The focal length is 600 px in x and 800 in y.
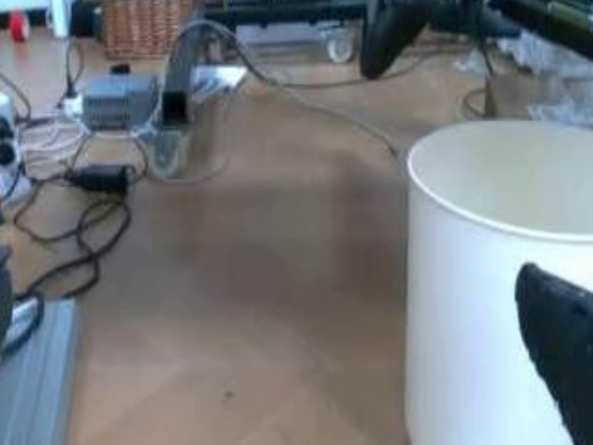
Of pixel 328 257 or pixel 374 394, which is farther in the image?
pixel 328 257

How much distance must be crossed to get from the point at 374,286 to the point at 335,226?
0.173 meters

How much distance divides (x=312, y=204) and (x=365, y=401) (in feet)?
1.544

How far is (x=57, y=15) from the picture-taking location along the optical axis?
2312mm

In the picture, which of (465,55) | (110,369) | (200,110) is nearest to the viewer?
(110,369)

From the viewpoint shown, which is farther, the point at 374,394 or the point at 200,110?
the point at 200,110

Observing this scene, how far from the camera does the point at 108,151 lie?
4.553 feet

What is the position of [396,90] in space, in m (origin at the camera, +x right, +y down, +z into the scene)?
(0.264, -0.268, 1.701)

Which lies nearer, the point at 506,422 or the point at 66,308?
the point at 506,422

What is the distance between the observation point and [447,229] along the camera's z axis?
1.714ft

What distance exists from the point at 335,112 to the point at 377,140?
0.183 m

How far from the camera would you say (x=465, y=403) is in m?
0.554

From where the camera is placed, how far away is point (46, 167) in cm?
130.7

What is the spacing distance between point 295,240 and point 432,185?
0.435 m

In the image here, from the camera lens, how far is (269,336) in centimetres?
83.3

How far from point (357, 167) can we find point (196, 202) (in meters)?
0.356

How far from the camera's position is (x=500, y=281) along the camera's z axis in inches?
19.73

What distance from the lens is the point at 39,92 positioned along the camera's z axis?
179.8 cm

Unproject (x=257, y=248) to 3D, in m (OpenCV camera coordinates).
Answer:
(-0.071, 0.034, 1.026)

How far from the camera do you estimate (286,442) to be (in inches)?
26.75

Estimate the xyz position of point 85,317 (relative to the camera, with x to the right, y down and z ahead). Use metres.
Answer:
(-0.322, 0.108, 0.860)

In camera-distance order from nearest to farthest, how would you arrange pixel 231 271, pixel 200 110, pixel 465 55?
pixel 231 271 → pixel 200 110 → pixel 465 55

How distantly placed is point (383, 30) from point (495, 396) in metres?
0.747
